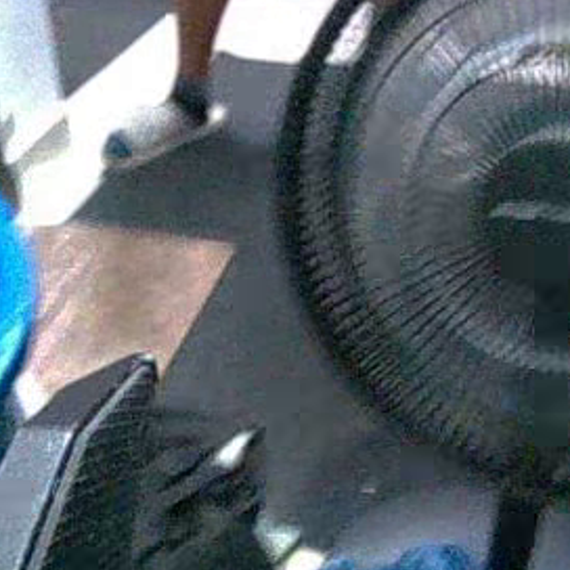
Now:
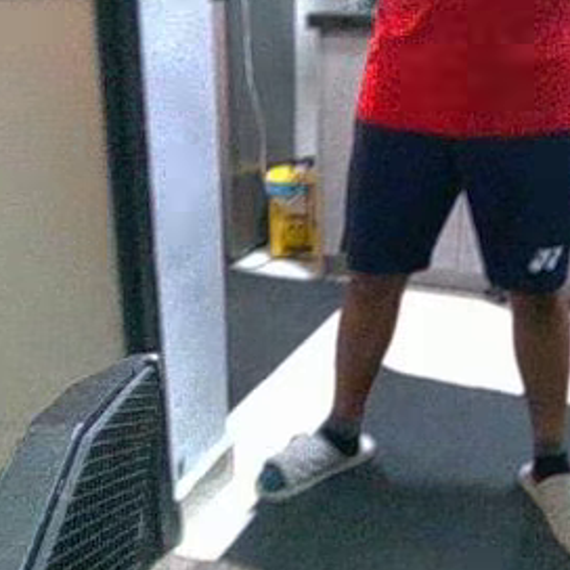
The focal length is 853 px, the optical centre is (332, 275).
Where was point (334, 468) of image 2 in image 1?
[182, 135]
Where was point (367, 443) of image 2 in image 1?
[216, 114]
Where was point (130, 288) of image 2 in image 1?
out of view
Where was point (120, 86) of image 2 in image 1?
out of view
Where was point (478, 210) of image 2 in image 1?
out of view
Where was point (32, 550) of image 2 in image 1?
on the gripper
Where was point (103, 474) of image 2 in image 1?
on the gripper
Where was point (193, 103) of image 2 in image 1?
out of view
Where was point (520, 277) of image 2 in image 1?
out of view
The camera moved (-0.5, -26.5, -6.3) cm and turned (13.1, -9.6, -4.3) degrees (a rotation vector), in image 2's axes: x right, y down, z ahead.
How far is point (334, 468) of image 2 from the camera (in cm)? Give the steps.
Same point in image 1: (182, 135)
Lens distortion: small
With the camera's turn undone = (182, 135) rotated by (-13.1, 9.6, 4.3) degrees = (331, 327)
Parallax in y = 327 - 468 = -141 px
Pixels from centre = 327 - 275 = 52 px
Depth = (focal length · move down - pixels from centre · move ahead) / parallax = (853 · (-26.5) - 52 · (-6.3)) / (-141) = (-22604.5 - (-327.6)) / (-141) = -22276.9 / (-141) = 158.0 cm
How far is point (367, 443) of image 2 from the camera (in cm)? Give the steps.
Same point in image 1: (216, 114)
Lens distortion: small
With the camera's turn undone = (216, 114) rotated by (-13.1, 9.6, 4.3) degrees = (366, 309)
Parallax in y = 309 - 443 = -134 px
Pixels from centre = 309 - 275 = 34 px
Depth = (focal length · move down - pixels from centre · move ahead) / parallax = (853 · (-26.5) - 34 · (-6.3)) / (-134) = (-22604.5 - (-214.2)) / (-134) = -22390.3 / (-134) = 167.1 cm
